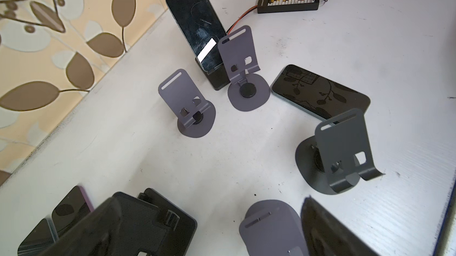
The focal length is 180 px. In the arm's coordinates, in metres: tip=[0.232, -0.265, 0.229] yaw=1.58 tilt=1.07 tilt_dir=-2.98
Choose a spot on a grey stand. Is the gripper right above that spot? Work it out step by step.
Grey stand: pixel (270, 227)
Going straight down, the gripper lands at: (241, 219)
Offset right in the image ≈ 0.028 m
Offset up in the image ≈ -0.006 m
Image right, in the arm's axes = (cos(yaw), sin(yaw)) = (cos(1.58), sin(1.58)) = (-0.009, 1.000)
Image up, in the arm's axes = (-sin(yaw), cos(yaw)) = (-1.000, -0.009)
Move = offset right · image right + offset up · image up = 0.028 · (-0.009, 1.000) + (-0.006) · (-1.000, -0.009) = (0.006, 0.028) m
Target = tip + move = (0.232, -0.265) + (0.006, 0.028) = (0.238, -0.237) m
Distance to move = √(0.006² + 0.028²) = 0.029 m
Lined up (within 0.02 m)? 0.029 ≥ 0.02, so no
